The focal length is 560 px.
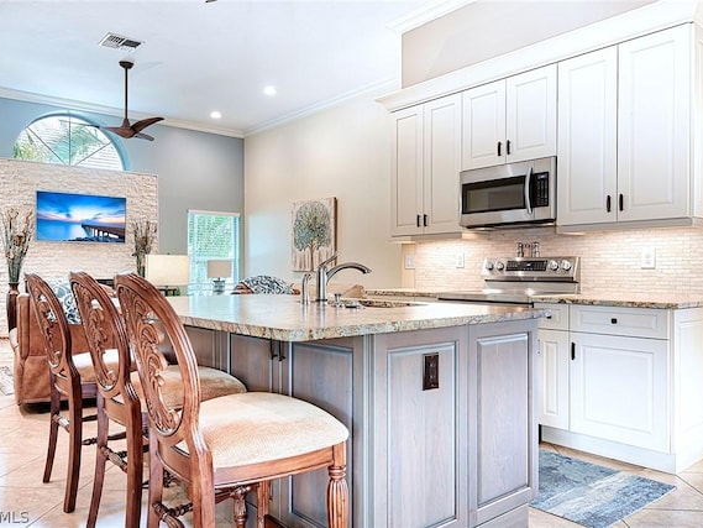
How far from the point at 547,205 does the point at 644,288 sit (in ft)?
2.55

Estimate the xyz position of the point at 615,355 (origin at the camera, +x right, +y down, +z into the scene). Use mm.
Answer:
(1440, 499, 3096)

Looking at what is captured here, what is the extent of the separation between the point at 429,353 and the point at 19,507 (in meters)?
1.94

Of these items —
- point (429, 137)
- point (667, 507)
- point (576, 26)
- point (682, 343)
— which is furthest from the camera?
point (429, 137)

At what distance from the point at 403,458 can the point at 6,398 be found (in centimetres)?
387

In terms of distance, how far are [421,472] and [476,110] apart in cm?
294

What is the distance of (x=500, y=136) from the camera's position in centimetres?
397

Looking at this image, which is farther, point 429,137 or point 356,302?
point 429,137

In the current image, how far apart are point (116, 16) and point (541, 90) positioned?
3450 mm

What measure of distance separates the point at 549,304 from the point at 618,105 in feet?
4.09

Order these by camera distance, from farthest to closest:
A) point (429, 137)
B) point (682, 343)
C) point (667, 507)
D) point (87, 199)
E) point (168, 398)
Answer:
1. point (87, 199)
2. point (429, 137)
3. point (682, 343)
4. point (667, 507)
5. point (168, 398)

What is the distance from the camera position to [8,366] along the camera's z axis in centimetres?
562

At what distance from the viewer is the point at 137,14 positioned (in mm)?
4566

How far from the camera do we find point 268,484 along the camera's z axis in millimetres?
2057

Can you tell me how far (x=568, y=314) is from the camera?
10.8 ft

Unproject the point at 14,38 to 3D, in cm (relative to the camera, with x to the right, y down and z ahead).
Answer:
(-311, -208, 509)

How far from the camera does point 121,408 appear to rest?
1.94m

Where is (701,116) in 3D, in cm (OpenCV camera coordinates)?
(193, -81, 314)

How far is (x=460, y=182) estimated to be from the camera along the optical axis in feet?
14.0

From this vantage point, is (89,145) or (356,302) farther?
(89,145)

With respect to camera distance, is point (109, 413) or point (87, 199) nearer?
point (109, 413)

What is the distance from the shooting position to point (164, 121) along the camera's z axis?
788 centimetres

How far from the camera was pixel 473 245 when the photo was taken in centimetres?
460
